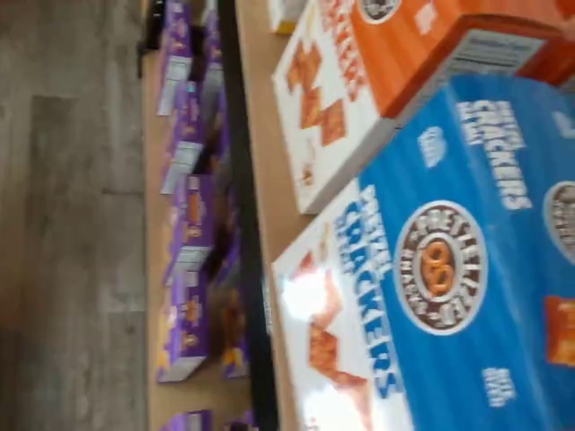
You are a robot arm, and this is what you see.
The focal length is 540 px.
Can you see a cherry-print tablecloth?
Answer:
no
I'd like the distance from the camera to the tan wooden top shelf at 264,180. Use a full sentence.
Answer:
From the viewpoint of this photo, the tan wooden top shelf at 264,180 is 44.1 centimetres away.
